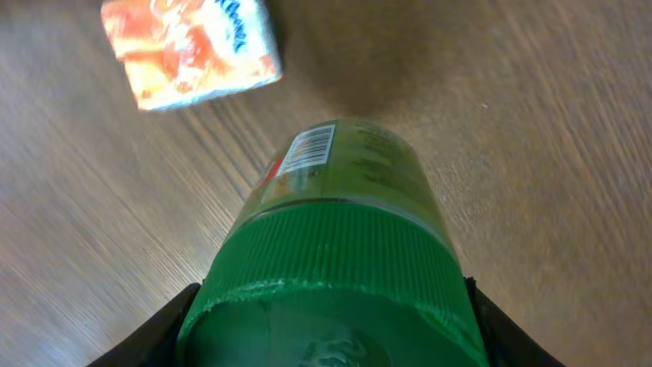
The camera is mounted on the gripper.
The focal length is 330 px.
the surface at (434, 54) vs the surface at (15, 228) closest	surface at (434, 54)
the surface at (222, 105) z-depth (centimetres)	19
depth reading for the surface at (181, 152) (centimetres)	20
